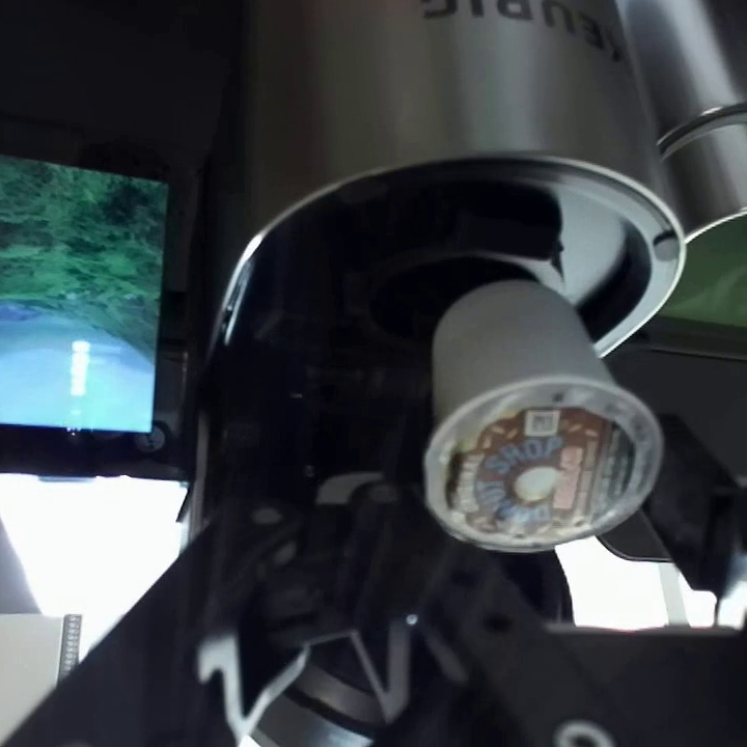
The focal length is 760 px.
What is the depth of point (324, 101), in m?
0.173
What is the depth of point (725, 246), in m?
0.414
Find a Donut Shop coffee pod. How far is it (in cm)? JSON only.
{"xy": [545, 449], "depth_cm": 15.3}
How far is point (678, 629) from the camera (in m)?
0.098
